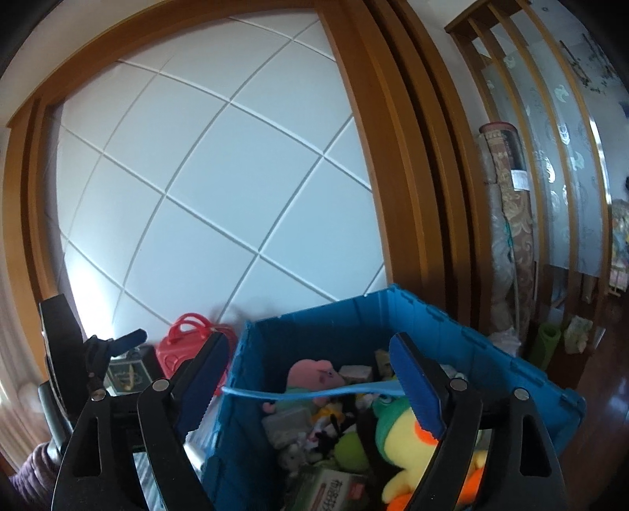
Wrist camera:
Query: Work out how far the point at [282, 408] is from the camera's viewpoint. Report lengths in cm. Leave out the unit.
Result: 40.1
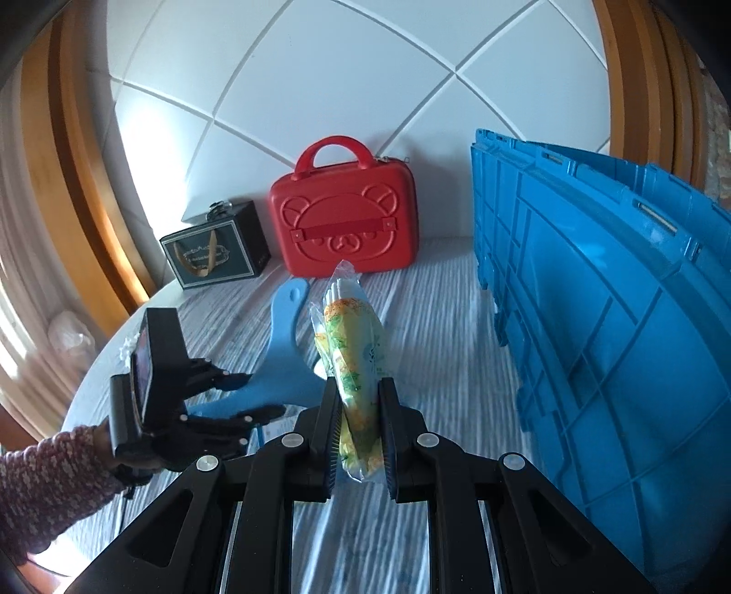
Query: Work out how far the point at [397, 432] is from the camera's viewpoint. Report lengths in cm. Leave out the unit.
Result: 7.6
